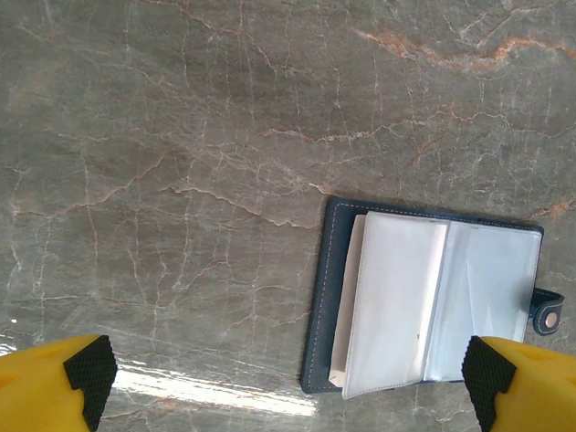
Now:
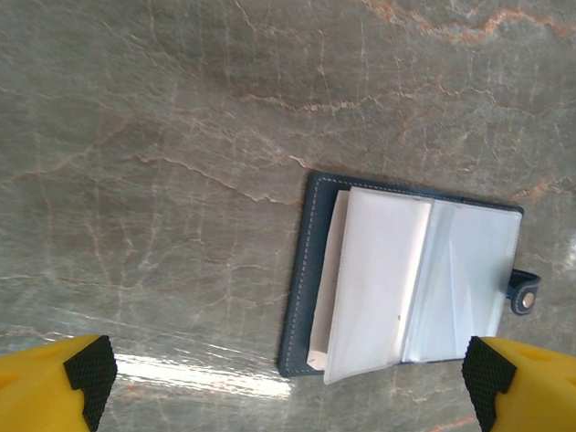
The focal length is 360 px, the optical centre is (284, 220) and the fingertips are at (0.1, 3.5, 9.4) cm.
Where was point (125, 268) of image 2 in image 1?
[160, 289]
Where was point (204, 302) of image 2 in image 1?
[230, 321]
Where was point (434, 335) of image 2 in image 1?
[455, 354]
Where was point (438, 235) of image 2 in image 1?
[455, 255]
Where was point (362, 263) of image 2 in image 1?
[380, 283]
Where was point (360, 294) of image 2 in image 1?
[378, 313]
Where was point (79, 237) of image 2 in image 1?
[121, 261]
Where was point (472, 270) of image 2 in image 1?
[491, 290]
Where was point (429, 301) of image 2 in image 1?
[448, 321]
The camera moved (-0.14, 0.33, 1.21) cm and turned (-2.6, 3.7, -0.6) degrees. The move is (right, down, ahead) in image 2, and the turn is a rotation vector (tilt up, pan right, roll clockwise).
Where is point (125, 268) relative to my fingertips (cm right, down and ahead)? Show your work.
Match in image 1: (160, 289)
Lens distortion: small
With the camera's turn undone = (160, 289) rotated by (2.6, -3.7, 0.6) degrees = (134, 272)
Disparity in x = 134 - 125 = 9 px, too small to triangulate
Depth ≈ 14.5 cm
Right of the camera = (x - centre x) × depth / focal length = (125 - 284) × 14.5 / 360 = -6.4 cm
Down from the camera = (y - centre y) × depth / focal length = (268 - 220) × 14.5 / 360 = 1.9 cm
Offset = (right, down, depth) - fingertips = (-6.4, 1.9, 14.5) - (0.1, 3.5, 9.4) = (-6.5, -1.6, 5.1) cm
Between the fingers? no
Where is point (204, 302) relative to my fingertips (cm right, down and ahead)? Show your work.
Match in image 1: (230, 321)
Lens distortion: small
With the camera's turn undone = (230, 321) rotated by (2.6, -3.7, 0.6) degrees = (206, 304)
Disparity in x = 206 - 204 = 2 px, too small to triangulate
Depth ≈ 16.1 cm
Right of the camera = (x - centre x) × depth / focal length = (204 - 284) × 16.1 / 360 = -3.6 cm
Down from the camera = (y - centre y) × depth / focal length = (302 - 220) × 16.1 / 360 = 3.7 cm
Offset = (right, down, depth) - fingertips = (-3.6, 3.7, 16.1) - (0.1, 3.5, 9.4) = (-3.7, 0.2, 6.7) cm
Between the fingers? no
